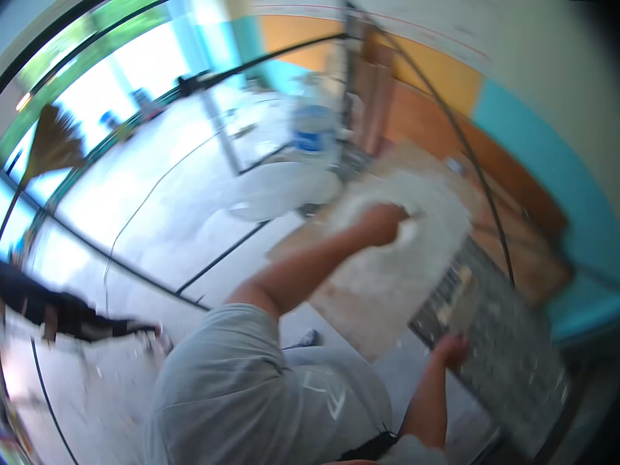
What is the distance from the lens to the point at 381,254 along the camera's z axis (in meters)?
0.651

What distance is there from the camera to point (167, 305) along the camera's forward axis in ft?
4.557

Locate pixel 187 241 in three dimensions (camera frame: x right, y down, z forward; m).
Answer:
(-0.973, 0.071, 1.715)

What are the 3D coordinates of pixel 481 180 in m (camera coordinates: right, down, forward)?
(0.589, -0.175, 0.639)

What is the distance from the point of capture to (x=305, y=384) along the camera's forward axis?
0.696 ft

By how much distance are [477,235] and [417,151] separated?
39.0 centimetres

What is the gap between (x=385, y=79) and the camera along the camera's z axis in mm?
1396

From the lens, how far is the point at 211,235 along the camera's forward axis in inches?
68.10

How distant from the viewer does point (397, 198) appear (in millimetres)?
739

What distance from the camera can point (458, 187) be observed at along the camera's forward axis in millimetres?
764

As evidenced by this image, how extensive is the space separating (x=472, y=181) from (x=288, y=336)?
4.545 feet

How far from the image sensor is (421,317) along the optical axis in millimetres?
575

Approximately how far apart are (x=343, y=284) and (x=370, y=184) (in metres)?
0.362

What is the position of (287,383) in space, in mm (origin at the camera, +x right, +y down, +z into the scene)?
(-19, 148, 198)

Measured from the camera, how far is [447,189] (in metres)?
0.743

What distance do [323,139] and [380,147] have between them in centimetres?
116.8
